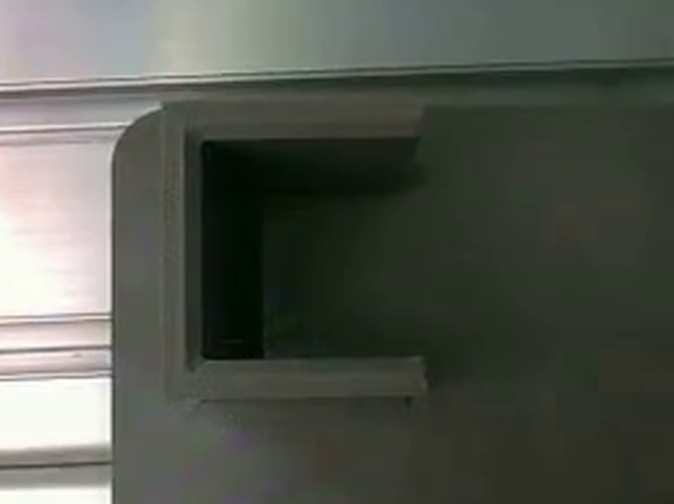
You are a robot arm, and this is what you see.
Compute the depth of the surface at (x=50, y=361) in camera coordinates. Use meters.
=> 0.175 meters.
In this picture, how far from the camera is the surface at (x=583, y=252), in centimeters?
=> 16.9 centimeters.
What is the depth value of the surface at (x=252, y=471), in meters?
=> 0.165 meters.
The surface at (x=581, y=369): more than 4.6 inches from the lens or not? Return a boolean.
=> True
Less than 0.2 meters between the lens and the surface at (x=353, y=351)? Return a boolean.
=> True
